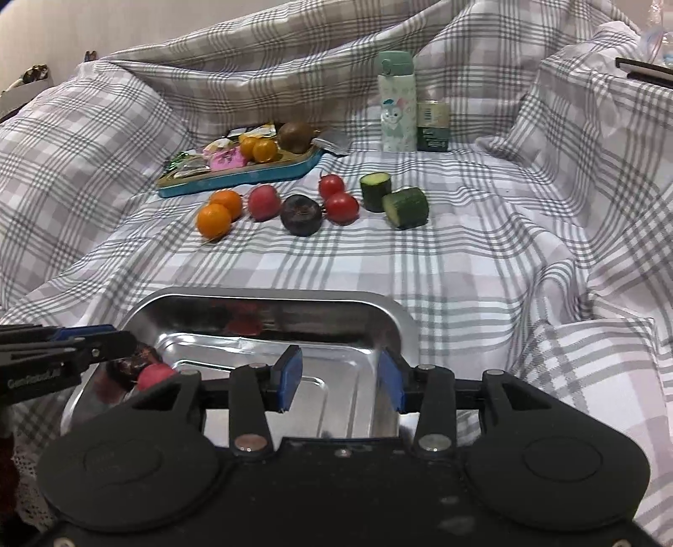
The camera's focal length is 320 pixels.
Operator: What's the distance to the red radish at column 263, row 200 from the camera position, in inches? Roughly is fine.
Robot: approximately 14 inches
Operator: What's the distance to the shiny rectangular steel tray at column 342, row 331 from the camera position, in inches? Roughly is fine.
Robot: approximately 9 inches
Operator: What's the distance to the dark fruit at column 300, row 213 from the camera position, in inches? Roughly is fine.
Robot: approximately 13 inches
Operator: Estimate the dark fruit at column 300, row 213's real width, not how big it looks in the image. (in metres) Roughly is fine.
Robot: approximately 0.04 metres
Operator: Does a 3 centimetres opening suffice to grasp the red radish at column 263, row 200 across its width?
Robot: no
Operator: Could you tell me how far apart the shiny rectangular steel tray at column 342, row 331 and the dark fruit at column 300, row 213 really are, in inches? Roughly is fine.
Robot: approximately 6 inches
